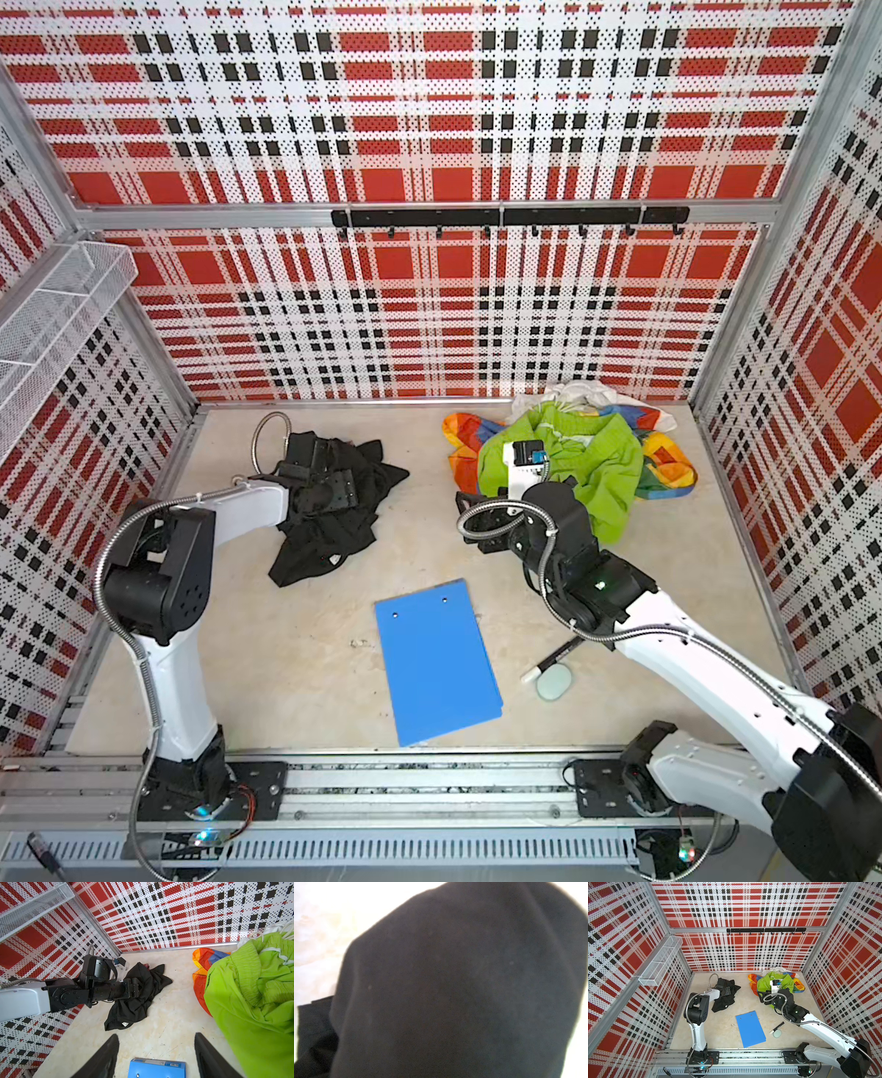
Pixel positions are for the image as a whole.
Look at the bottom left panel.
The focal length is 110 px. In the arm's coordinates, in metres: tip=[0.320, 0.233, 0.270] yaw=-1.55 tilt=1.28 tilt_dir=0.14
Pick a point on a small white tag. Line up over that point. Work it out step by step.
Small white tag: at (124, 1024)
Going straight down, the gripper lands at: (196, 1075)
Offset right in the picture ≈ -0.221 m
Offset up in the picture ≈ 0.145 m
Picture right, in the arm's axes = (cos(yaw), sin(yaw)) = (cos(-1.55), sin(-1.55)) = (0.021, -1.000)
Picture up, in the arm's axes = (-sin(yaw), cos(yaw)) = (1.000, 0.021)
Move = offset right × picture right + offset up × picture up = -0.221 × (0.021, -1.000) + 0.145 × (1.000, 0.021) = (0.140, 0.224) m
Target = tip + move = (0.320, 0.233) + (0.140, 0.224) = (0.460, 0.457) m
Distance to move = √(0.140² + 0.224²) = 0.264 m
Lined up before moving (within 0.02 m)? 0.264 ≥ 0.02, so no
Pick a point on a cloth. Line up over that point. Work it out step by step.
Cloth: at (134, 1010)
Going straight down, the gripper lands at: (196, 1075)
Offset right in the picture ≈ -0.167 m
Offset up in the picture ≈ 0.172 m
Picture right, in the arm's axes = (cos(yaw), sin(yaw)) = (cos(-1.55), sin(-1.55)) = (0.021, -1.000)
Picture up, in the arm's axes = (-sin(yaw), cos(yaw)) = (1.000, 0.021)
Move = offset right × picture right + offset up × picture up = -0.167 × (0.021, -1.000) + 0.172 × (1.000, 0.021) = (0.168, 0.171) m
Target = tip + move = (0.320, 0.233) + (0.168, 0.171) = (0.488, 0.404) m
Distance to move = √(0.168² + 0.171²) = 0.240 m
Lined up before moving (within 0.02 m)? 0.240 ≥ 0.02, so no
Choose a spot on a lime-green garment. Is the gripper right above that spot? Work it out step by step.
Lime-green garment: at (262, 1009)
Going straight down, the gripper lands at: (196, 1075)
Offset right in the picture ≈ 0.150 m
Offset up in the picture ≈ 0.070 m
Picture right, in the arm's axes = (cos(yaw), sin(yaw)) = (cos(-1.55), sin(-1.55)) = (0.021, -1.000)
Picture up, in the arm's axes = (-sin(yaw), cos(yaw)) = (1.000, 0.021)
Move = offset right × picture right + offset up × picture up = 0.150 × (0.021, -1.000) + 0.070 × (1.000, 0.021) = (0.073, -0.149) m
Target = tip + move = (0.320, 0.233) + (0.073, -0.149) = (0.393, 0.084) m
Distance to move = √(0.073² + (-0.149)²) = 0.166 m
Lined up (within 0.02 m)? 0.166 ≥ 0.02, so no
